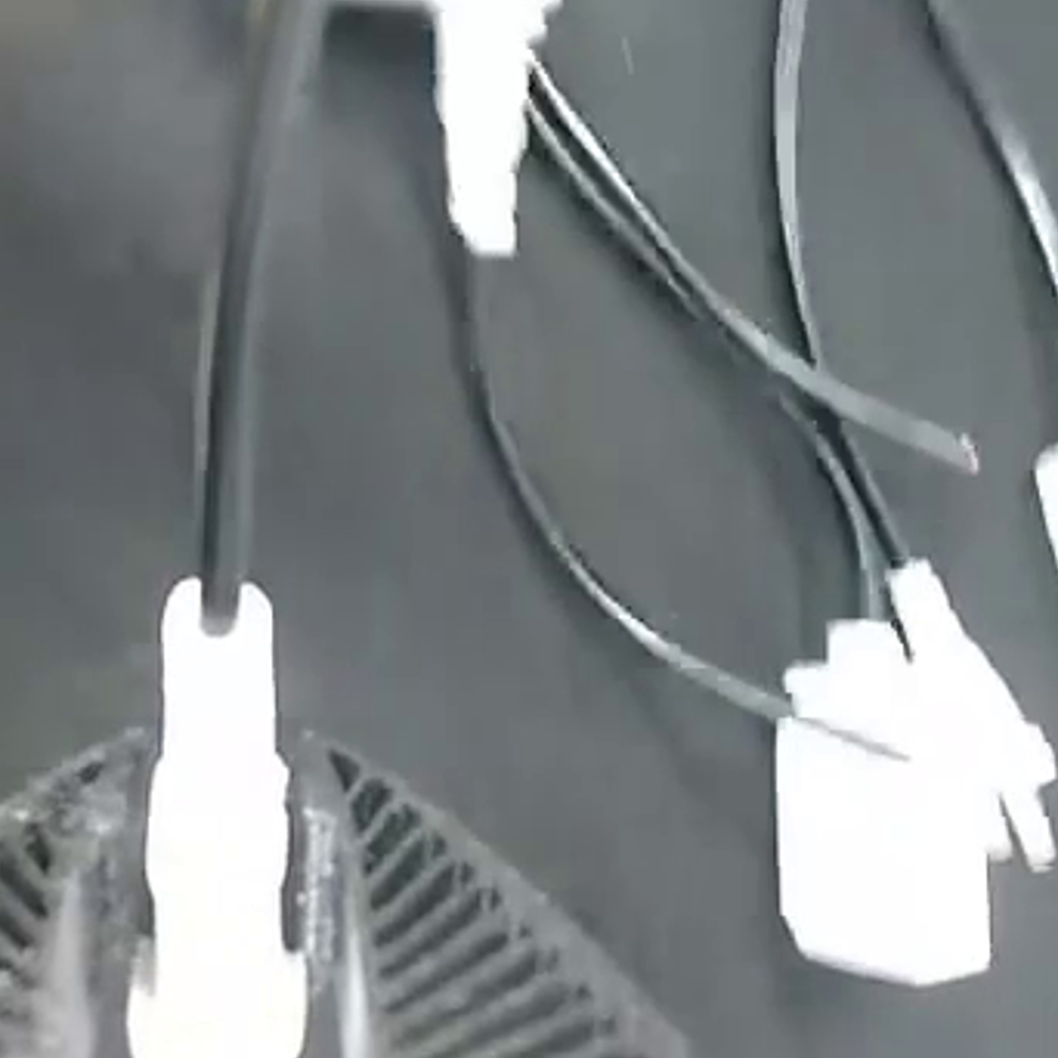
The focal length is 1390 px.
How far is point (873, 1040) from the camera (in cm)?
27.3
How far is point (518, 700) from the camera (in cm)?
25.6
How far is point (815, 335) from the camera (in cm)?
26.4
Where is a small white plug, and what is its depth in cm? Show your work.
Location: (985, 734)
Endpoints: (900, 568), (1051, 862)
Span in the image = √((1051 - 900)² + (862 - 568)²) = 331 px
Actual span ≈ 6.1 cm
Distance = focal length · actual span / span in the image = 1390 · 6.1 / 331 = 25.6 cm
